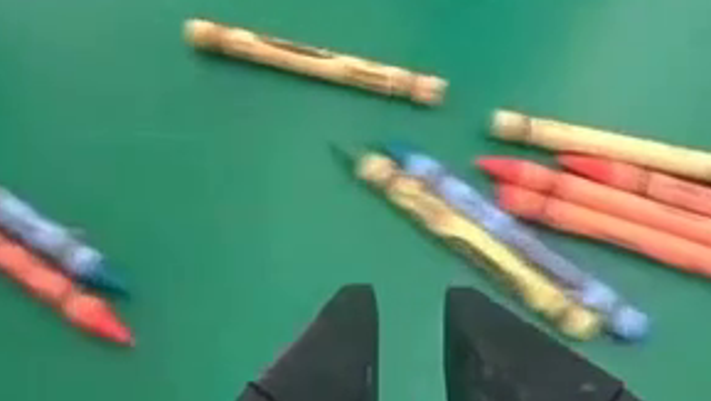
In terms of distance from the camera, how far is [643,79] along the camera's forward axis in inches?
9.87

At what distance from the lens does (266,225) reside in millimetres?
231

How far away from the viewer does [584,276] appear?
224 mm

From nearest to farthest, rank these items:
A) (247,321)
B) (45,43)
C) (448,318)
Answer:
1. (448,318)
2. (247,321)
3. (45,43)

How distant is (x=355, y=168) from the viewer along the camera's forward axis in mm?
238

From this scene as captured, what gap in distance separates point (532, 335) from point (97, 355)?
159mm

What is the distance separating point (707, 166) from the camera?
0.773ft

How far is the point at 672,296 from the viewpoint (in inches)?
9.02

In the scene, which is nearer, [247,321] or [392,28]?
[247,321]

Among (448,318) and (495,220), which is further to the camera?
(495,220)

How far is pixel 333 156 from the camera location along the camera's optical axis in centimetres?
23.9

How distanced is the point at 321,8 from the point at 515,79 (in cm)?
6.6

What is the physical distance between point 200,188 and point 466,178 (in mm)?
79

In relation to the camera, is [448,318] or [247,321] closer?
[448,318]

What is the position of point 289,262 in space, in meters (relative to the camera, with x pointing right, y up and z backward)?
(-0.019, -0.017, -0.228)

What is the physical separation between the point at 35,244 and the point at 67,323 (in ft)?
0.078

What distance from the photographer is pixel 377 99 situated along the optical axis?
0.245 m

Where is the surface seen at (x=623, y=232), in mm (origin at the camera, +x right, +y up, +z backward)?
(76, -9, -228)

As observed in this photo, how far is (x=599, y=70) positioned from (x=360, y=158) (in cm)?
8.1

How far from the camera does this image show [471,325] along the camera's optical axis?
9.2 cm

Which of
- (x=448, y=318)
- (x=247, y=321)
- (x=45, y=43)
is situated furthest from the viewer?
(x=45, y=43)

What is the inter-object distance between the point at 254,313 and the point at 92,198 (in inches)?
2.33

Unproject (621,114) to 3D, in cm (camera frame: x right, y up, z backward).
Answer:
(8.2, 2.7, -24.7)
